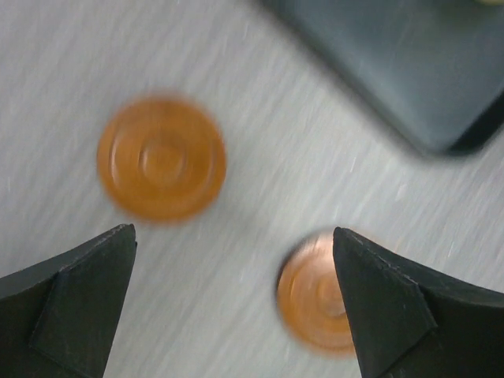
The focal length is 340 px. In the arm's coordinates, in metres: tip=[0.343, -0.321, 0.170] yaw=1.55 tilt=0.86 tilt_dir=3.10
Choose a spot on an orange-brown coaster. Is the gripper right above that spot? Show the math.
Orange-brown coaster: pixel (161, 149)
Spot straight below the gripper: (232, 210)
Error right in the image ~ -0.061 m
Error up in the image ~ 0.053 m
Image right, in the arm's axes = (cos(yaw), sin(yaw)) = (cos(1.55), sin(1.55)) = (0.021, 1.000)
Image up, in the arm's axes = (-sin(yaw), cos(yaw)) = (-1.000, 0.021)
Move = error right * image right + error up * image up = -0.061 * (0.021, 1.000) + 0.053 * (-1.000, 0.021) = (-0.054, -0.060) m
Goal = tip + move = (0.343, -0.321) + (-0.054, -0.060) = (0.289, -0.381) m
Length of the move = sqrt((-0.054)**2 + (-0.060)**2) = 0.081 m
Lined up (within 0.02 m)? 0.081 >= 0.02, so no
